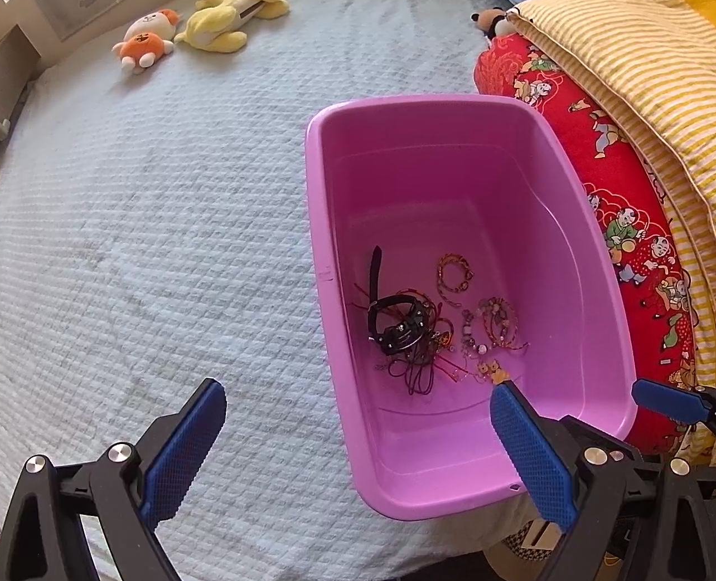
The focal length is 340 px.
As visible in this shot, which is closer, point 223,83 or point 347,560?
point 347,560

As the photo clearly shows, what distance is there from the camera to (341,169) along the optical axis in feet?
1.160

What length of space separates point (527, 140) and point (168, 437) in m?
0.391

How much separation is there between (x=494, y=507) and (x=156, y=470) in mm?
433

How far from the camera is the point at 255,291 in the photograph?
1.408 feet

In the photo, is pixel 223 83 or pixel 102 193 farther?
pixel 223 83

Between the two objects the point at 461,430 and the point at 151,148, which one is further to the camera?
the point at 151,148

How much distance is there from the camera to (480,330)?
1.365 feet

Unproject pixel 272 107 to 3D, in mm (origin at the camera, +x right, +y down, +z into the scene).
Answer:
(-146, -312, 510)

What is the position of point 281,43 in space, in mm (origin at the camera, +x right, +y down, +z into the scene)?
(-160, -511, 561)

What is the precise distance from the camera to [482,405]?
0.392 m

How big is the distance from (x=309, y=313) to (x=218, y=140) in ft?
1.088

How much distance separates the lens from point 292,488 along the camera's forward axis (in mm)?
364

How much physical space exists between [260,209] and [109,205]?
0.974 feet

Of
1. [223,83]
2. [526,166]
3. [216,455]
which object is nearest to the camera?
[526,166]

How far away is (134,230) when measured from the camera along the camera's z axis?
0.454 m

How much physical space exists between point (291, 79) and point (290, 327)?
0.445m

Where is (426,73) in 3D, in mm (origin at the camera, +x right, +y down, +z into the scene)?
(128, -404, 535)

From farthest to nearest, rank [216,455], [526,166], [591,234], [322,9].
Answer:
[322,9]
[216,455]
[526,166]
[591,234]

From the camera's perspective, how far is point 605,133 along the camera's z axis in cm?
27.2

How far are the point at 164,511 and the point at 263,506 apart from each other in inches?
14.43

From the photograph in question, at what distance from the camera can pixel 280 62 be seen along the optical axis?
54.4 cm

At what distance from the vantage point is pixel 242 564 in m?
0.328
